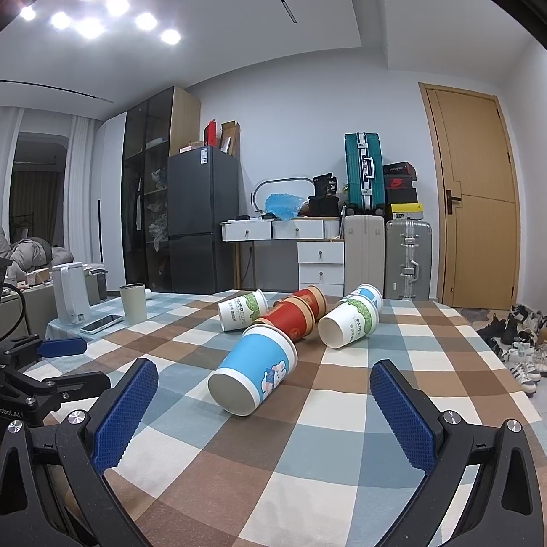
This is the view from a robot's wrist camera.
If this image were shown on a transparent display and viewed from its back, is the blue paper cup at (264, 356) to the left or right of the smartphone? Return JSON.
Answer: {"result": "left"}
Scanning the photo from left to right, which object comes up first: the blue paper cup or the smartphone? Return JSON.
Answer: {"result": "the smartphone"}
